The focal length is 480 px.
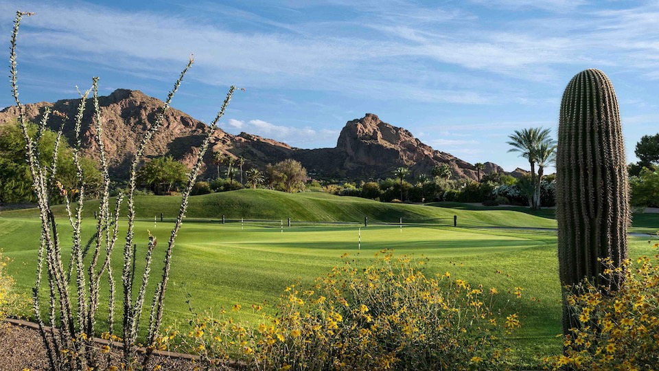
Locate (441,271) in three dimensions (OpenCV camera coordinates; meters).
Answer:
(2.95, 2.28, 12.78)

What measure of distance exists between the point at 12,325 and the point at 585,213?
987cm

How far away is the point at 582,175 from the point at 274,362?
550 centimetres

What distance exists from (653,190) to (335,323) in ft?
159

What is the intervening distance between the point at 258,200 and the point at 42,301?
39.8m

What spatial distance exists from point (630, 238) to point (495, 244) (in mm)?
7910

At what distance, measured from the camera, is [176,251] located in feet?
51.1

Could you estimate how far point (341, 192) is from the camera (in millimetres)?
78938

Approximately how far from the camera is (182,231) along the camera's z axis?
30766mm

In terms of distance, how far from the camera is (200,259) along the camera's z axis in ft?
48.4

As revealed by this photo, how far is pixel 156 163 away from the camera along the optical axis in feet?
230

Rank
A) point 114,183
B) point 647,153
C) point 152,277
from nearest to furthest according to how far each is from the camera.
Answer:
point 114,183
point 152,277
point 647,153

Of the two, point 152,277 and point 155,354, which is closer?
point 155,354

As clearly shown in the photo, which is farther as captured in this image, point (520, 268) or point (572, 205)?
point (520, 268)

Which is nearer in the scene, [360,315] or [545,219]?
[360,315]

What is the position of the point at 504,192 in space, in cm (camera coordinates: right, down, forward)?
(2310, 86, 6372)

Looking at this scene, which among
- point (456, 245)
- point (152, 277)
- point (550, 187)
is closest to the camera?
point (152, 277)

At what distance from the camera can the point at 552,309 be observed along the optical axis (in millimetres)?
10453

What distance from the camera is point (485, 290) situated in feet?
37.1

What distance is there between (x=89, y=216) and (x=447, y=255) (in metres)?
40.3

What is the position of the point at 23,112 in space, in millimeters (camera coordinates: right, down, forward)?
(-2219, -530, 3510)

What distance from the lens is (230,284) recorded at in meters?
11.7

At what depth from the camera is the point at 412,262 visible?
13234mm
